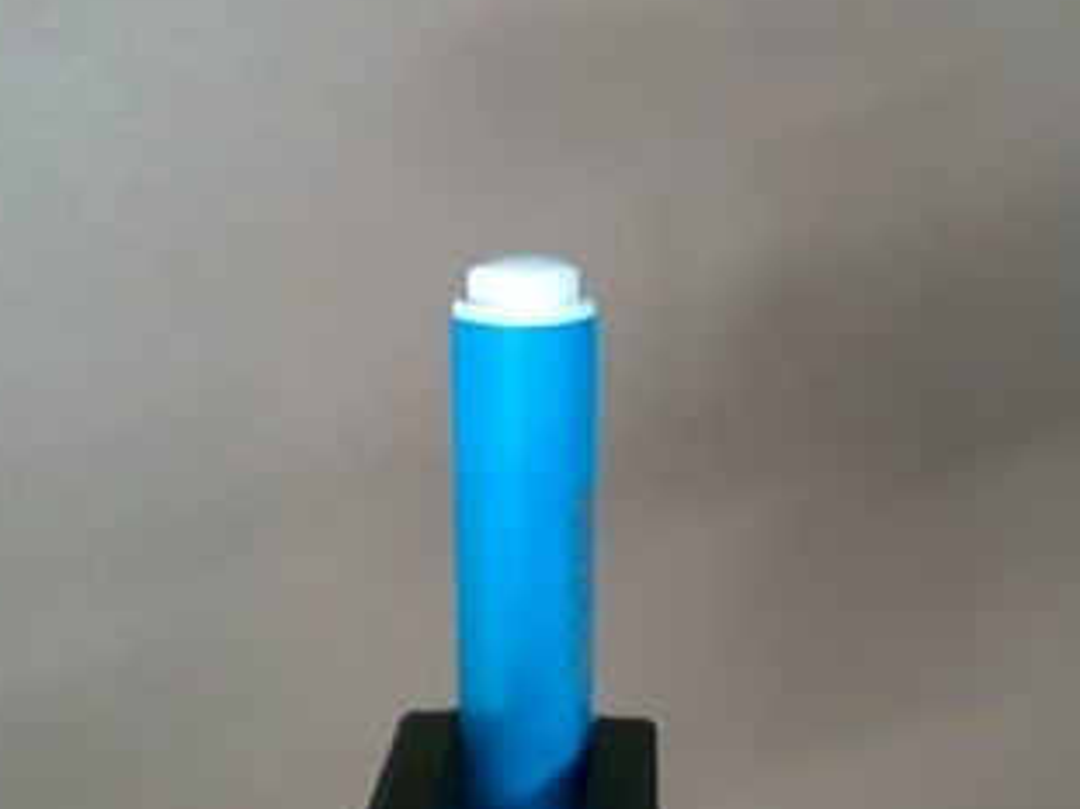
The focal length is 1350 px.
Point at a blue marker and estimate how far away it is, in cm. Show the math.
Location: (526, 324)
Edges: (460, 697), (588, 697)
Span in pixels = 588 - 460 = 128 px
Real span: about 1.4 cm
Distance = focal length * real span / span in pixels = 1350 * 1.4 / 128 = 14.8 cm
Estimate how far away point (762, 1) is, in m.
0.266
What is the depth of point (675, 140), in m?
0.272
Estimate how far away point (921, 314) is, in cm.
28.2
